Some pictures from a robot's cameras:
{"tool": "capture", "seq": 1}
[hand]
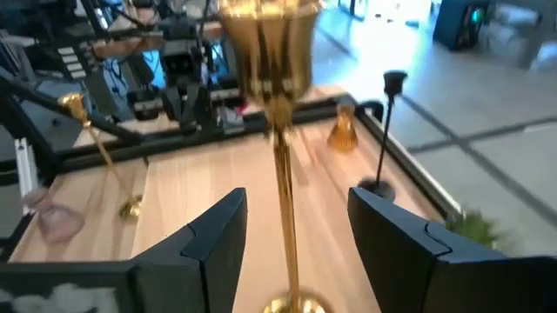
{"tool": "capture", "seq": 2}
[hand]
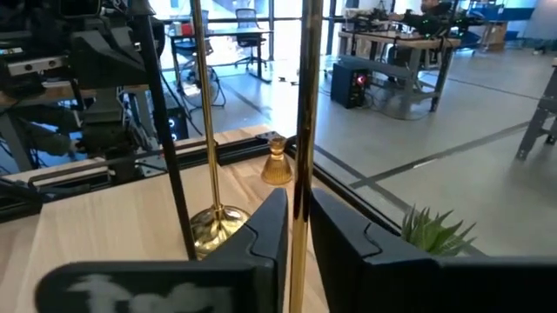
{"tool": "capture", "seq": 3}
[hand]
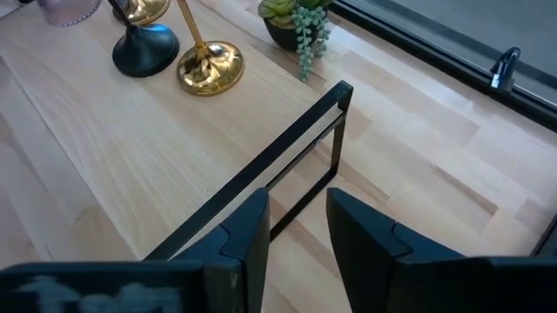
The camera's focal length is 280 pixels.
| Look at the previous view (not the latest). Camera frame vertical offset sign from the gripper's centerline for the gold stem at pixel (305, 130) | Up. |
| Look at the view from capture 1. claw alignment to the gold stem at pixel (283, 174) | Left: 8 millimetres, up: 7 millimetres. |
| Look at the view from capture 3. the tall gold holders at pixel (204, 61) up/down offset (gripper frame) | Up: 45 millimetres. |
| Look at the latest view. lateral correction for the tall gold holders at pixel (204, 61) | Left. |
